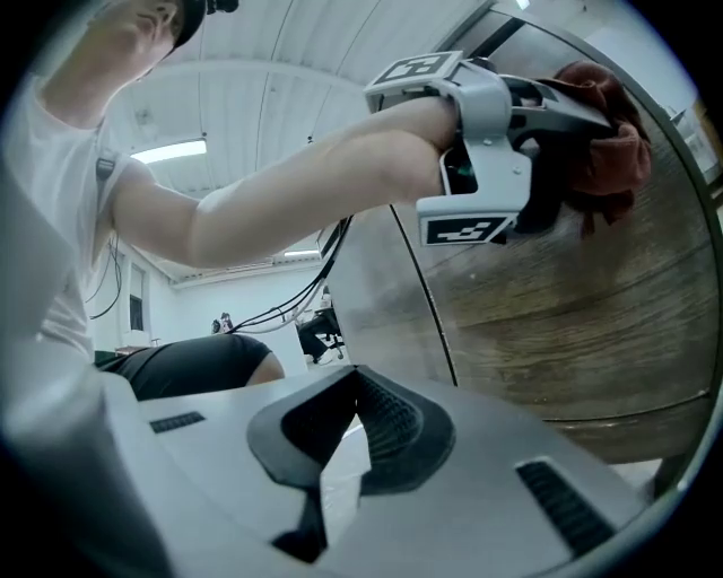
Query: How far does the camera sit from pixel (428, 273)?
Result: It's 26cm away.
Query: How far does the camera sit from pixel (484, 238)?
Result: It's 12cm away.
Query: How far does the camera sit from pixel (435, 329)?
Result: It's 27cm away.
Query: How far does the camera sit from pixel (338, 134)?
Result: It's 11cm away.
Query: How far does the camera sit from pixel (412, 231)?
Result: It's 28cm away.
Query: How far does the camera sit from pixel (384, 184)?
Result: It's 11cm away.
